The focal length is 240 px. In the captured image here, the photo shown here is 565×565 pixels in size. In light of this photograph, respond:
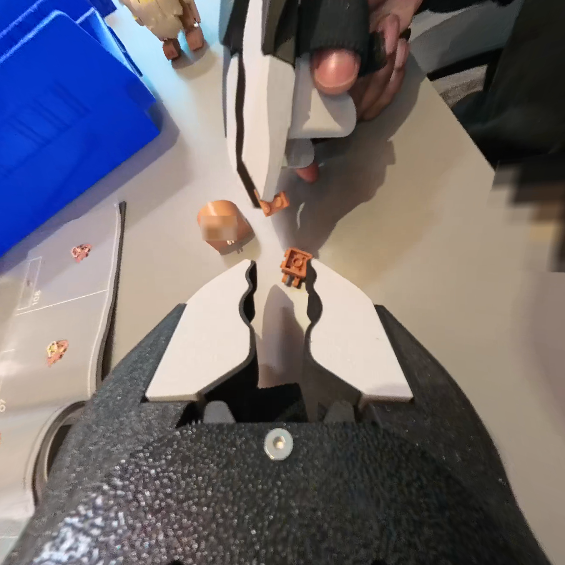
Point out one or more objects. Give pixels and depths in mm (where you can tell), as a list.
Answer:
- tabletop (413, 244): 150 mm
- open booklet (61, 290): 225 mm
- rounded tan block (224, 226)

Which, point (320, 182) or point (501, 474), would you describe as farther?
point (320, 182)

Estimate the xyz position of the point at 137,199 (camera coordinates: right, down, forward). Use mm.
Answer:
(-146, -83, 238)

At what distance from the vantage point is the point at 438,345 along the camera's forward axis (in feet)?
0.427

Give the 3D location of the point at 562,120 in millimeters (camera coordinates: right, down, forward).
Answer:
(166, -96, 140)

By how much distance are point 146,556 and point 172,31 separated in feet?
1.347

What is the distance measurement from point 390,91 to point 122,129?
9.74 inches

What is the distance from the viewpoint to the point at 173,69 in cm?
29.6

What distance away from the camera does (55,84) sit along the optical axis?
18.8 centimetres

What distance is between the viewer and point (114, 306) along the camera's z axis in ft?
0.670

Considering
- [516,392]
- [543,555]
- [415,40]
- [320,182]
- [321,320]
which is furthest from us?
[415,40]

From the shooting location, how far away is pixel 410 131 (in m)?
0.176

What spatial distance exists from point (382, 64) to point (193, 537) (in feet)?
0.603

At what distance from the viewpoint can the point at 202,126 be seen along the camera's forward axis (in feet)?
0.806

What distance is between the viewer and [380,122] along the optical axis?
186 millimetres

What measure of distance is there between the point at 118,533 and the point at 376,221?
174 millimetres

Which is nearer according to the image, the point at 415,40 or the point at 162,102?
the point at 162,102

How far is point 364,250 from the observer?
0.518ft
